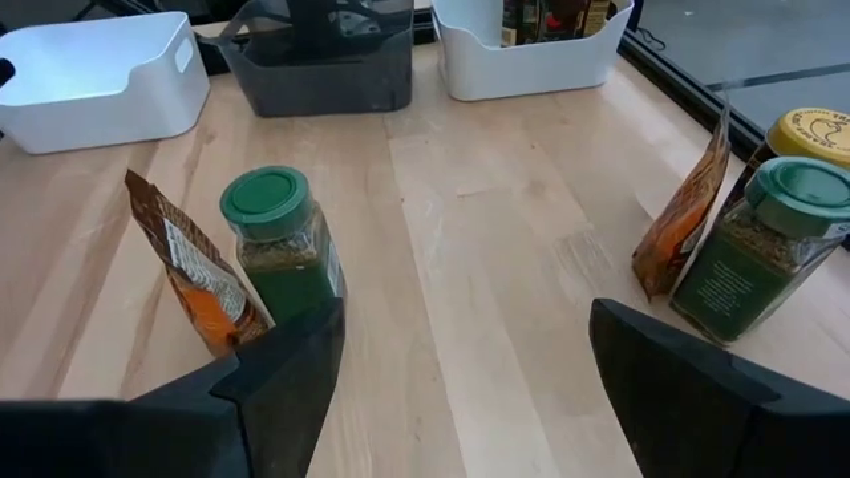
### Does a leftward nudge carry the brown packet at (671, 239) away from the centre or toward the centre of the image?
Toward the centre

### Say someone nudges the green-lidded jar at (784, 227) straight toward the middle of the picture. Would it slide right or left?
Left

### Ignoring the half of the frame that the lid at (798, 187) is in, which half remains to look at, right or left?
Left

### If the hand sits mid-frame, which side of it, left or right, has more room to spare because of the lid?
Left

